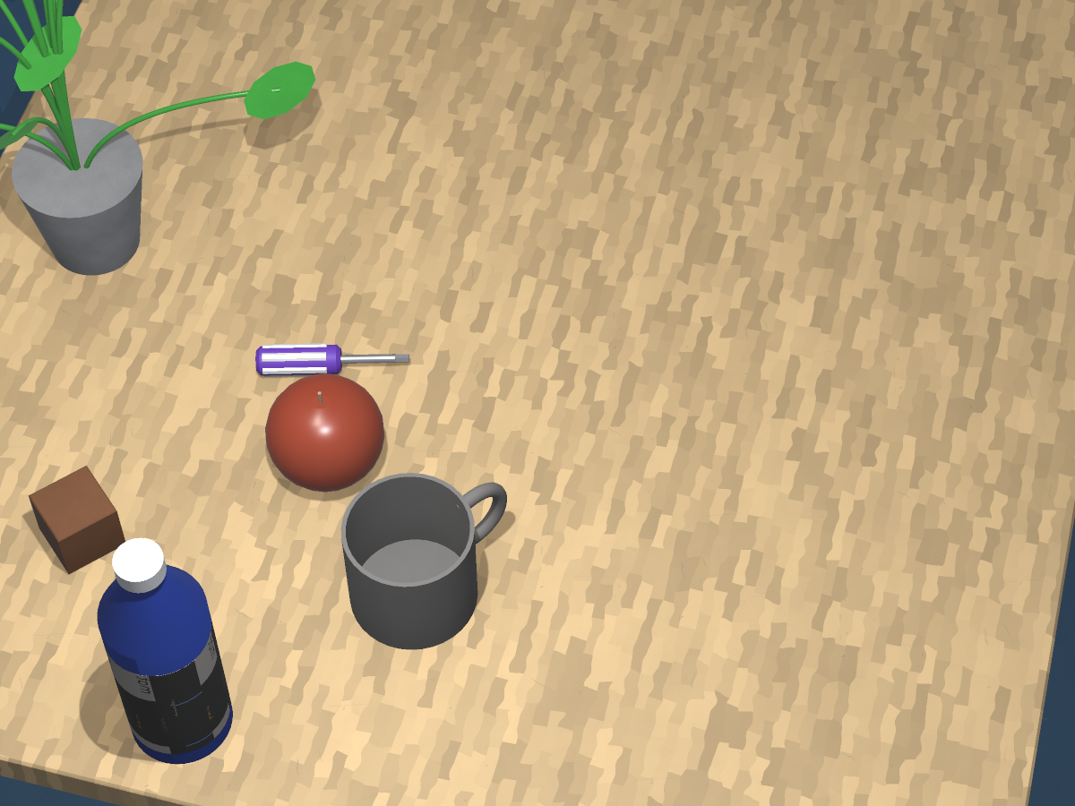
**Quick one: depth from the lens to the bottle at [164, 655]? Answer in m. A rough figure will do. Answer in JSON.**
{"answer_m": 1.4}

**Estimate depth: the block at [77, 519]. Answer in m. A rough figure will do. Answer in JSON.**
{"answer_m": 1.6}

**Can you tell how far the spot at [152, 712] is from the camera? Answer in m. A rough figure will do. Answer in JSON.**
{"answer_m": 1.5}

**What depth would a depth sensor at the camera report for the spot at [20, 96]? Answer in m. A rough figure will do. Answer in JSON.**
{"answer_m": 2.7}

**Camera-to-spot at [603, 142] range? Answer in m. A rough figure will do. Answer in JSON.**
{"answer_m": 1.8}

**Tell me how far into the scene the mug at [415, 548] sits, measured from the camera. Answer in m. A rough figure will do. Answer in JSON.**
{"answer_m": 1.6}

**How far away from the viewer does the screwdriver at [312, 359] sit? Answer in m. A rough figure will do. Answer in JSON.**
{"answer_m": 1.7}

